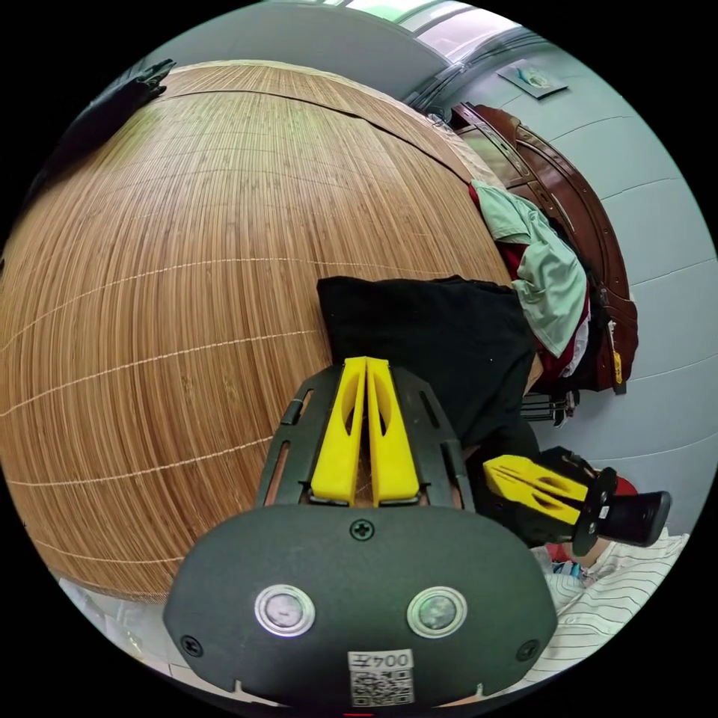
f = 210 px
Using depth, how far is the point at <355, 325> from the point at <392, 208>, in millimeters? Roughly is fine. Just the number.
206
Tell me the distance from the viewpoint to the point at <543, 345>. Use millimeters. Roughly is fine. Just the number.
447
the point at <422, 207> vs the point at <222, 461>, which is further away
point at <422, 207>
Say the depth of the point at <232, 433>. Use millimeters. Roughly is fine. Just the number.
110
